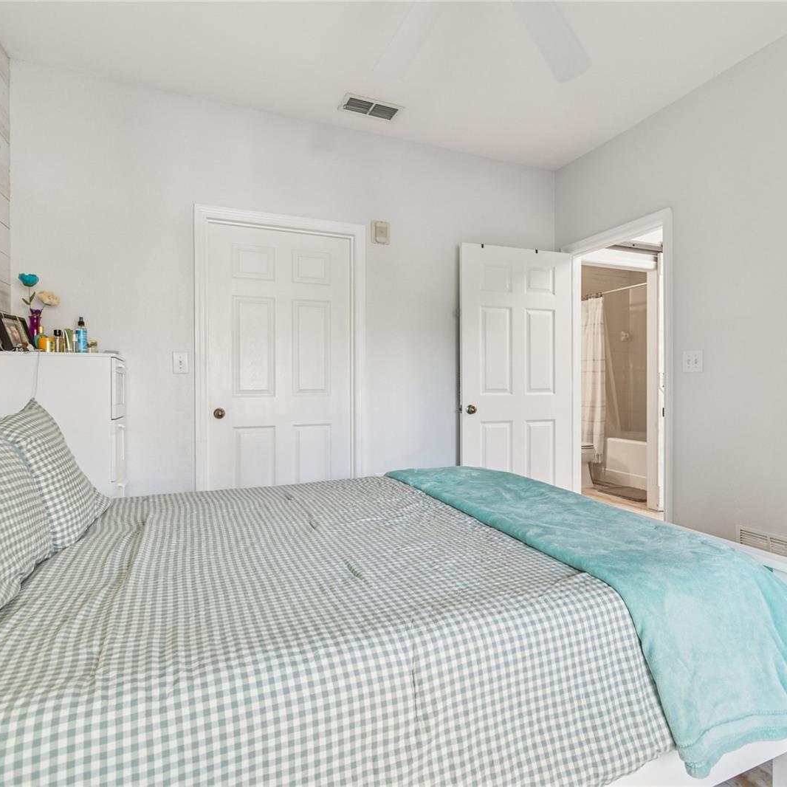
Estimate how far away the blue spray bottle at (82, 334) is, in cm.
244.9
